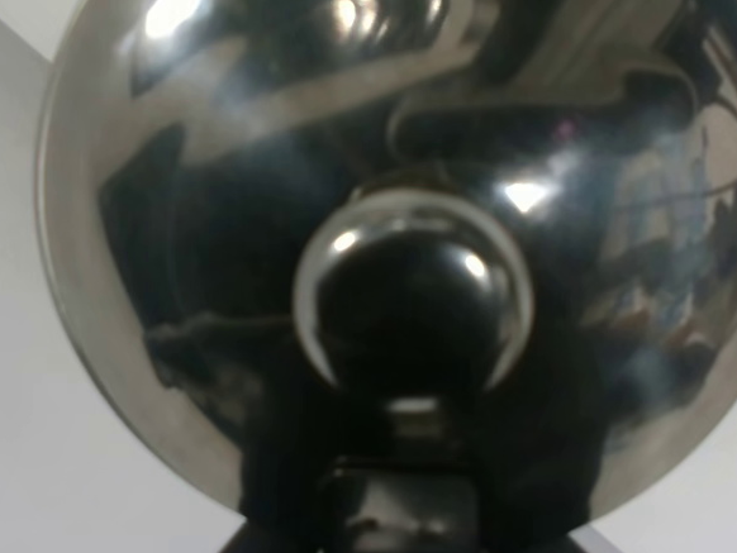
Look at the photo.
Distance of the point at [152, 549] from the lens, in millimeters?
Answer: 520
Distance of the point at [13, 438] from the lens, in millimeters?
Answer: 514
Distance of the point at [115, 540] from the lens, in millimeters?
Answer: 519
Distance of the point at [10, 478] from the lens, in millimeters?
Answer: 510
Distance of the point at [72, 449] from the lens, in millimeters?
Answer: 520
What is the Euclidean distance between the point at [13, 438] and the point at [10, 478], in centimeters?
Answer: 2.6
